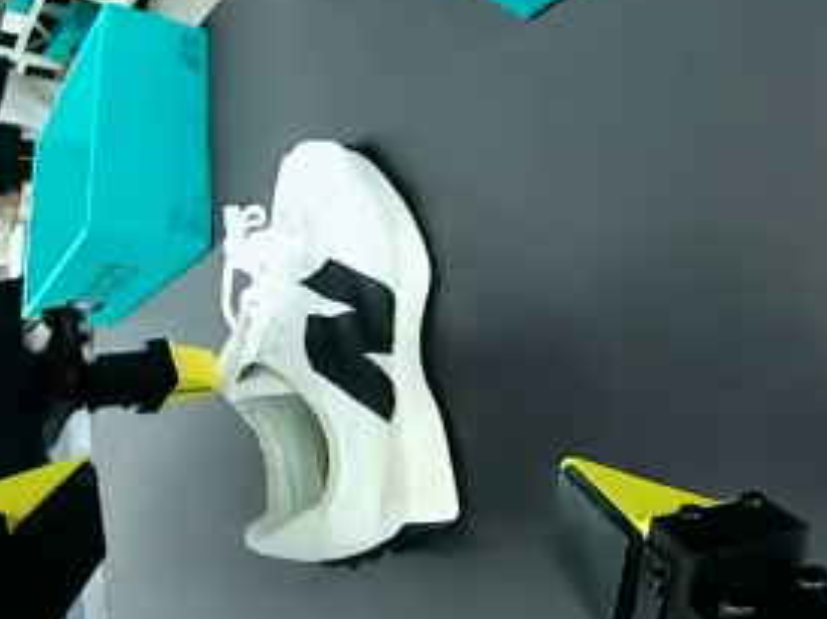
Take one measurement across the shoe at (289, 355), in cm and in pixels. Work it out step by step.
Real size: about 12.5 cm
Opposite edges: (217, 364), (418, 340)
Size in pixels = sqrt((418 - 217)^2 + (364 - 340)^2) = 202 px
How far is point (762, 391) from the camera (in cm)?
22.9
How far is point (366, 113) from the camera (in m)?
0.487
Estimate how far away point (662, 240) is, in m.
0.282
